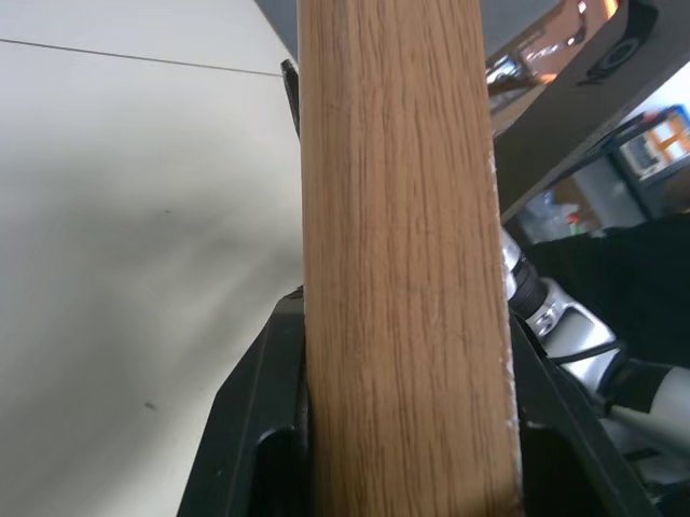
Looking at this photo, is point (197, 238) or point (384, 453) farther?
point (197, 238)

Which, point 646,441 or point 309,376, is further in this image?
point 646,441

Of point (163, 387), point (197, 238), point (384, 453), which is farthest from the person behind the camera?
point (197, 238)

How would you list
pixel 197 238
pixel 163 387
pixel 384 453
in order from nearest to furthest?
pixel 384 453, pixel 163 387, pixel 197 238

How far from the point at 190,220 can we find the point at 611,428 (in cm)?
35.2

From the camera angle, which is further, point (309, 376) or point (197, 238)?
point (197, 238)

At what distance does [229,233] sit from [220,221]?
0.035ft

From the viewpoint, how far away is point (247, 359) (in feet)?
0.231

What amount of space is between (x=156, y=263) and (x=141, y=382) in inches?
2.85

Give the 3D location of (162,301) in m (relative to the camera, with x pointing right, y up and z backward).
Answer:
(-0.102, -0.022, -0.241)

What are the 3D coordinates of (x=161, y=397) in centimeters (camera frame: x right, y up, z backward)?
(-9.0, -6.8, -21.3)

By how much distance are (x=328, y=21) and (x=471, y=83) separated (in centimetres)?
2.5

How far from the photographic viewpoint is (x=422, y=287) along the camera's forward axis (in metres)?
0.061

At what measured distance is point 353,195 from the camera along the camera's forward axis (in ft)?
0.208

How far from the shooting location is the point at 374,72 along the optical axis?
6.6cm

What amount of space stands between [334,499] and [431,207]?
1.76 inches

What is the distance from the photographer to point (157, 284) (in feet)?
0.799

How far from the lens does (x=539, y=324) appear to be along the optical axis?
0.323 m

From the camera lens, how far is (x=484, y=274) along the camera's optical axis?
0.062m

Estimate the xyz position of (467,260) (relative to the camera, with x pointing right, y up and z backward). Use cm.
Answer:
(1.8, 0.0, -6.2)

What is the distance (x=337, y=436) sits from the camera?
60mm

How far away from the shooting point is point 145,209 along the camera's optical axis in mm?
263

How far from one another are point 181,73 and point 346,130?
1.190 ft
